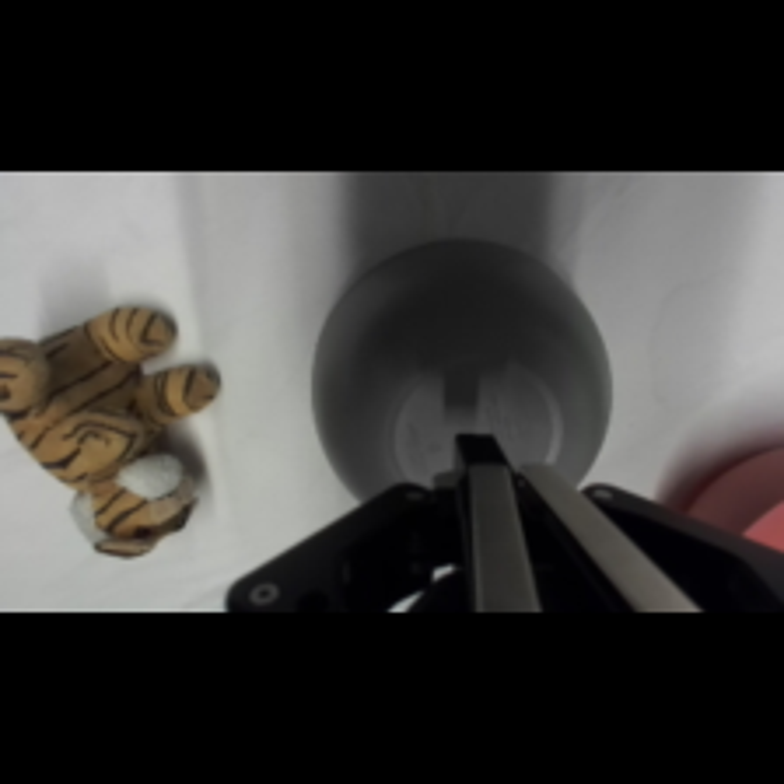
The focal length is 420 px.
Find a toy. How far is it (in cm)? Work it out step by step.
Pixel: (78, 400)
Opposite edges: (66, 334), (189, 509)
Size in the image = √((189 − 66)² + (509 − 334)²) = 214 px
True size ≈ 11.5 cm
Depth = focal length × true size / size in the image = 420 × 11.5 / 214 = 22.6 cm
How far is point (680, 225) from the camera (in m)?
0.234
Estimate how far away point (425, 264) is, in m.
0.217
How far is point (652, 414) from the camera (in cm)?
27.1
